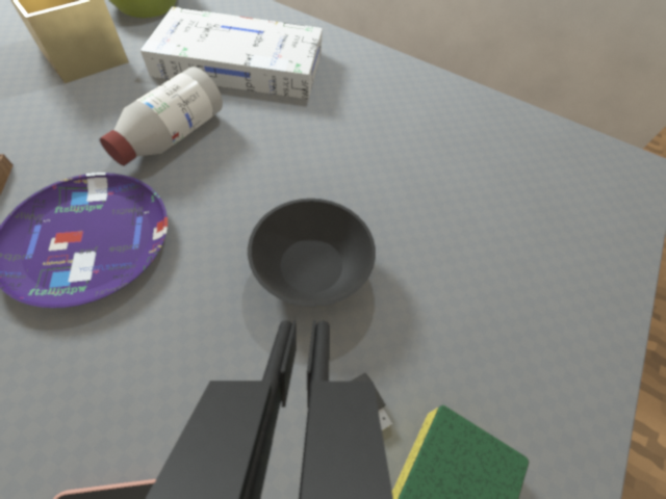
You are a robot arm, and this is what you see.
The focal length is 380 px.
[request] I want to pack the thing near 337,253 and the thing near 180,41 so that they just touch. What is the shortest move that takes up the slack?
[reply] ~17.4 centimeters
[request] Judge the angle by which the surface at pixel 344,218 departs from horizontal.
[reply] ~64°
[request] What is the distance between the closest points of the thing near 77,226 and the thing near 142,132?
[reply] ~0.9 centimeters
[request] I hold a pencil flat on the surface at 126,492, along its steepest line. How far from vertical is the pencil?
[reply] ~89°
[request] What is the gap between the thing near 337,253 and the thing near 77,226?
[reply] ~7.5 centimeters
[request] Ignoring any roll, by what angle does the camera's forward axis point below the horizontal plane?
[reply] ~57°
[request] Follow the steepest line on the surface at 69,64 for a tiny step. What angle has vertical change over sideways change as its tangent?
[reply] ~90°
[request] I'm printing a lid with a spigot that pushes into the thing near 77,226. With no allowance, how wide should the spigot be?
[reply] ~12.8 centimeters
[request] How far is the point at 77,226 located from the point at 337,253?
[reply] ~22.4 centimeters
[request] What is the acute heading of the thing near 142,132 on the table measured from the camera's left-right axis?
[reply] ~56°
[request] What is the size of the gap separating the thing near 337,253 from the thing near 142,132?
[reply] ~13.4 centimeters
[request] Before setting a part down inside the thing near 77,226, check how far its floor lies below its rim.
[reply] ~0.9 centimeters
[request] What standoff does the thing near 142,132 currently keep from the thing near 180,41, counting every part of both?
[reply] ~3.2 centimeters
